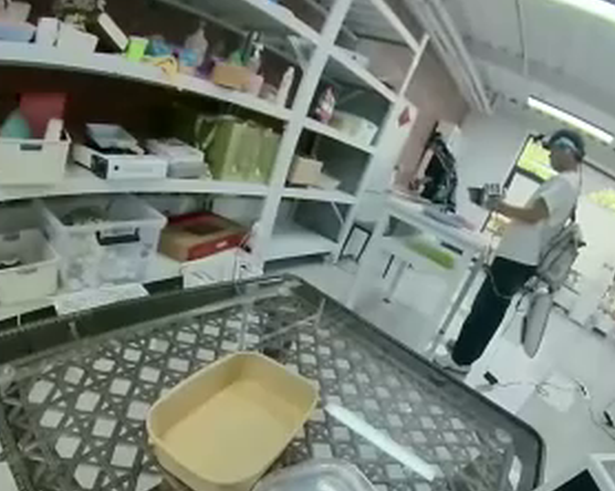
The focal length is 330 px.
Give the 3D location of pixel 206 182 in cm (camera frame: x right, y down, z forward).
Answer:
(-46.9, -30.0, 163.9)

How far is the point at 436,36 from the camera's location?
3490 mm

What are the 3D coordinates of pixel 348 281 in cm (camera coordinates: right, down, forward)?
(31.9, 28.3, 266.2)

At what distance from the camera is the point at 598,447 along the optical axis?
4.308 ft

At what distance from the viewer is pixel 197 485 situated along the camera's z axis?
0.749 feet

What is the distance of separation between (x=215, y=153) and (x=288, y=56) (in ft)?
3.60

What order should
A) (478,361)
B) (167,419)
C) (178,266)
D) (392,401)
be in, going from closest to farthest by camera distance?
(167,419) → (392,401) → (178,266) → (478,361)

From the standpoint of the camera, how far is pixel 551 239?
1476mm

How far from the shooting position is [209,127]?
66.91 inches

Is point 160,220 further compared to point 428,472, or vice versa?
point 160,220

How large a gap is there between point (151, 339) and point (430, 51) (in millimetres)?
4541

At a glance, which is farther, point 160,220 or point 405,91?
point 405,91

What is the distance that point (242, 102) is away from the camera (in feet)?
5.24

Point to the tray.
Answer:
(226, 423)

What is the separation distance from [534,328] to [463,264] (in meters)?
0.58

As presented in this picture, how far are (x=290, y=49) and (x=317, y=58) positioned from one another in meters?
0.50

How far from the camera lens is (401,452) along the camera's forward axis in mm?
341

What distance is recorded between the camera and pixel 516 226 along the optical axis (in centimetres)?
158.5
